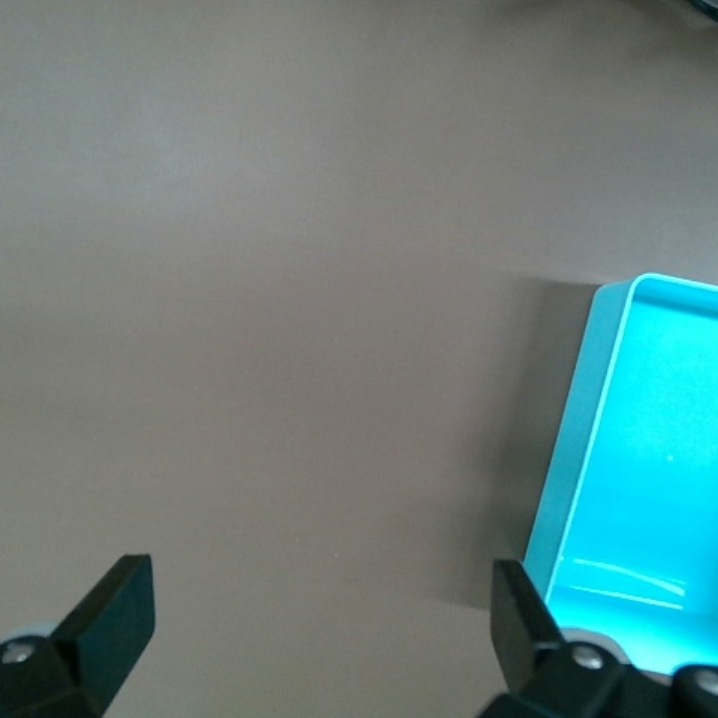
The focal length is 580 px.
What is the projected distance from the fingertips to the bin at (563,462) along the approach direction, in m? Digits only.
0.351

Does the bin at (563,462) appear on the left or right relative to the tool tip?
right

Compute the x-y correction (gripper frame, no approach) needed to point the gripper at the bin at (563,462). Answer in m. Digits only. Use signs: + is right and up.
(0.193, -0.073)

